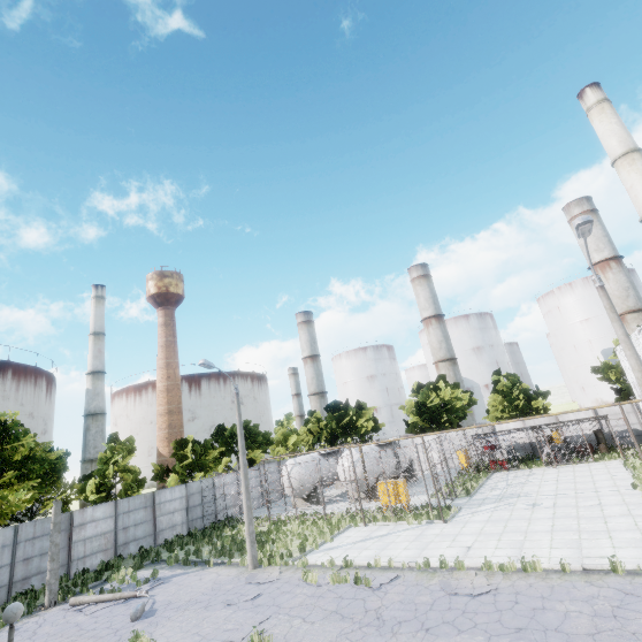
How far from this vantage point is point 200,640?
487 inches

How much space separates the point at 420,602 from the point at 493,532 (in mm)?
7197

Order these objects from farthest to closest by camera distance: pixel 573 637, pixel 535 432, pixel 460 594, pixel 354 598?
1. pixel 535 432
2. pixel 354 598
3. pixel 460 594
4. pixel 573 637

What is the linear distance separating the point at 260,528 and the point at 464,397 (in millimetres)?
27814

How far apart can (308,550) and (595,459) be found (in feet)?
78.4

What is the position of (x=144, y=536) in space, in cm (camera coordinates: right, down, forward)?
(-1274, 1550, 2712)

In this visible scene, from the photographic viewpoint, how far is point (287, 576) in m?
16.6

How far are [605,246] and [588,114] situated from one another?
4701 cm

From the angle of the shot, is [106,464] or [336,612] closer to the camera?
[336,612]

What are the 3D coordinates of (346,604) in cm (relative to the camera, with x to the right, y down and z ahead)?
(87, 961, 1299)

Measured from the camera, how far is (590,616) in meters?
9.89

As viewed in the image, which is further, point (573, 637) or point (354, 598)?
point (354, 598)

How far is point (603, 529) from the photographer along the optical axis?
15.5 m

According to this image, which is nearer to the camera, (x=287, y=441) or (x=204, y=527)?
(x=204, y=527)

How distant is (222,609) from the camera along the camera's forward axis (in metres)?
14.5

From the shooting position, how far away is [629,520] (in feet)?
52.3

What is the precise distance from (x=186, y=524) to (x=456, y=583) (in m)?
24.0

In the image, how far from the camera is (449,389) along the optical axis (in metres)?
44.0

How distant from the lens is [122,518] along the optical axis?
86.1ft

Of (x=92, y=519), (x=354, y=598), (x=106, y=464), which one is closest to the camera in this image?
(x=354, y=598)

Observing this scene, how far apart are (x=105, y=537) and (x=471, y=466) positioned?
29935 millimetres

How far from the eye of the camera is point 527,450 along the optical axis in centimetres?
3650

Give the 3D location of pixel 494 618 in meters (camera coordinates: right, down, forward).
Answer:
(4.74, 8.15, 10.57)
